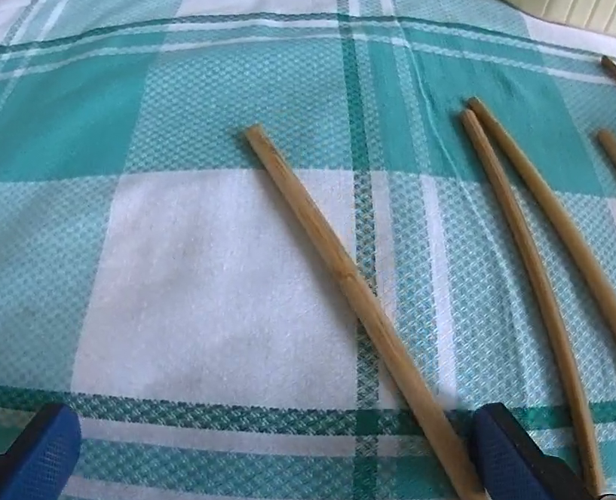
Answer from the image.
[request] Tell which is farther away: the surface at (142, 307) or the surface at (237, 139).
[reply] the surface at (237, 139)
[request] What's the camera depth reading for the surface at (326, 446)? Roughly is fine.
[reply] around 11 centimetres
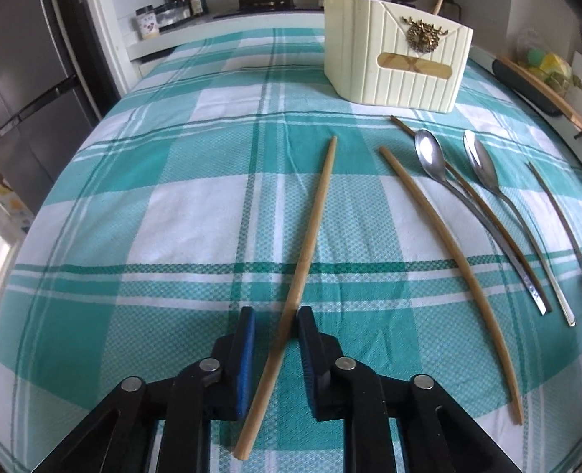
[request] Tell which is farther away: the surface at (286, 189) or the surface at (470, 335).
[reply] the surface at (286, 189)
[request] What's the camera depth reading for the surface at (407, 183)? Roughly is fine.
[reply] around 18 centimetres
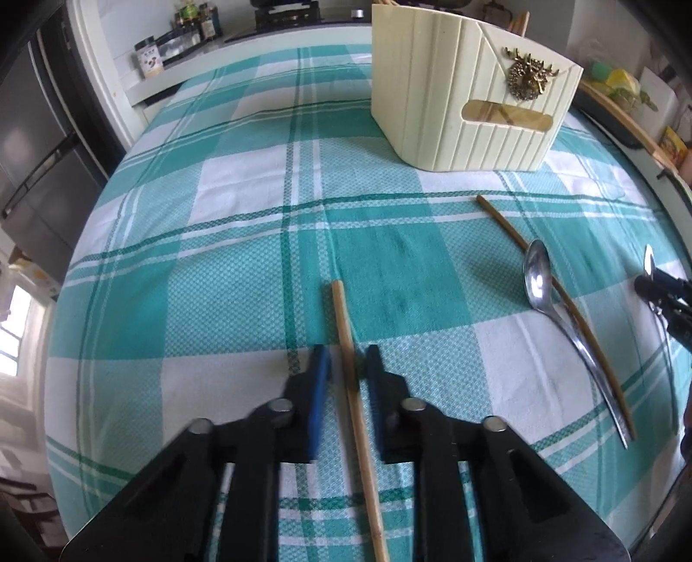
[request] Tell which is farther away: the surface at (370, 207) or the surface at (541, 170).
[reply] the surface at (541, 170)
[request] What's the camera depth reading for the surface at (471, 407)? Roughly is fine.
[reply] around 11 centimetres
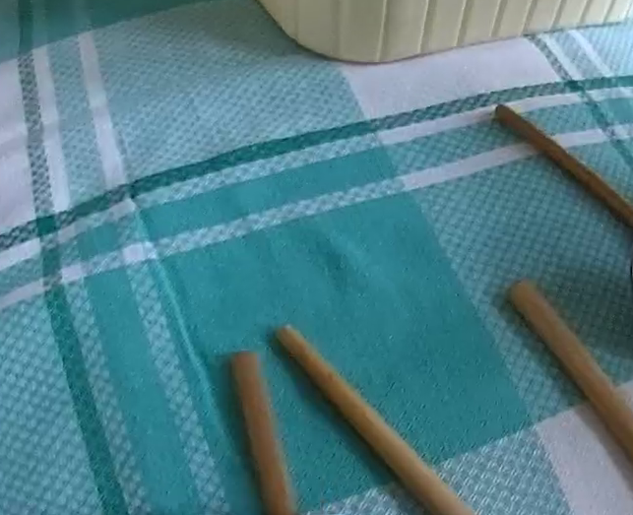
[request] Tell which is farther away: the surface at (268, 135) or the surface at (631, 393).
[reply] the surface at (268, 135)
[request] What's the camera depth reading for the surface at (526, 202)? Roughly is fine.
[reply] around 17 centimetres
